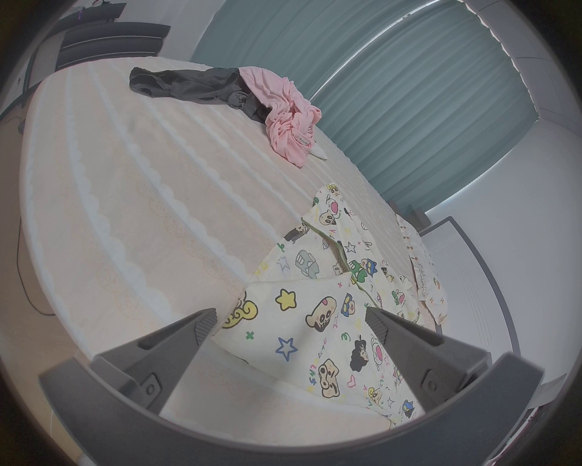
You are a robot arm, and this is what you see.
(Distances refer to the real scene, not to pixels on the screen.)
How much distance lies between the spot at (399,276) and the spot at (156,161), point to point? 0.591 m
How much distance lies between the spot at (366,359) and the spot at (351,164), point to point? 1.174 m
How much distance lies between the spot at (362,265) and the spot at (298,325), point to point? 0.248 m
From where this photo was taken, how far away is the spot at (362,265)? 0.337 m
